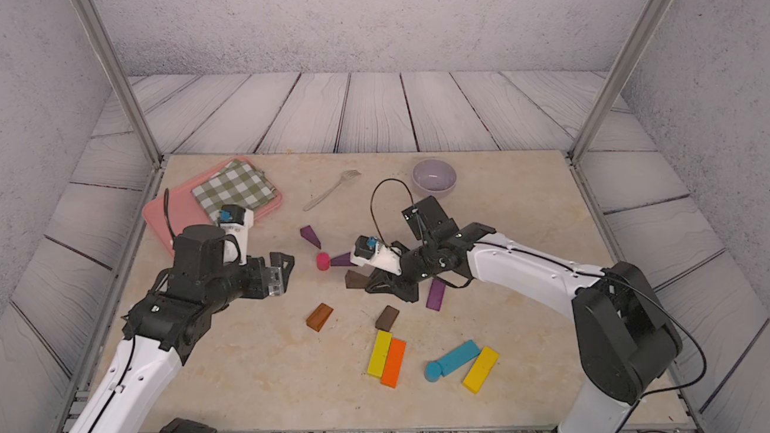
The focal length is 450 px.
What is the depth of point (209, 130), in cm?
121.4
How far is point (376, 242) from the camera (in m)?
0.767
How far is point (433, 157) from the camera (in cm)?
123.9
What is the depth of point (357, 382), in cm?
85.0
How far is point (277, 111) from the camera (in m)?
1.168
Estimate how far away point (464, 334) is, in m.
0.910
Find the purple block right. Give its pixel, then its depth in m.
(435, 299), 0.949 m
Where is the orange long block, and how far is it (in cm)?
(392, 369), 85.6 cm
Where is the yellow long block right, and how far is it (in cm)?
(479, 370), 85.0 cm
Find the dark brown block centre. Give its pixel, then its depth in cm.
(388, 315), 92.9 cm
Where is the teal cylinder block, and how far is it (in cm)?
(469, 350), 88.6 cm
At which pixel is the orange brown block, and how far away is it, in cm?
(317, 320), 91.1 cm
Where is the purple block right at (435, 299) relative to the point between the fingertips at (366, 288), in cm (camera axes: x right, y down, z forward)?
15.2, 4.2, 8.7
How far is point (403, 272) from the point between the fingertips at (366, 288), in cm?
11.0
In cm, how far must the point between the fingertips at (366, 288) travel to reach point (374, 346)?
12.1
